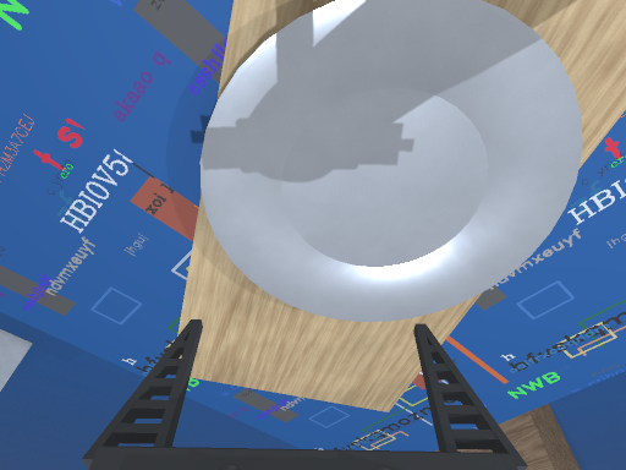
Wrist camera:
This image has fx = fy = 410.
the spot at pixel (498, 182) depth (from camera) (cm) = 25.1
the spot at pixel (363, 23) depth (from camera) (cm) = 19.2
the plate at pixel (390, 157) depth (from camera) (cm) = 24.3
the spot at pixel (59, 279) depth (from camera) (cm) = 31.1
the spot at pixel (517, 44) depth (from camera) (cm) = 19.7
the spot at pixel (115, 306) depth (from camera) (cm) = 32.9
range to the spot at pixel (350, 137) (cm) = 23.6
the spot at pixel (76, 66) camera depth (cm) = 21.8
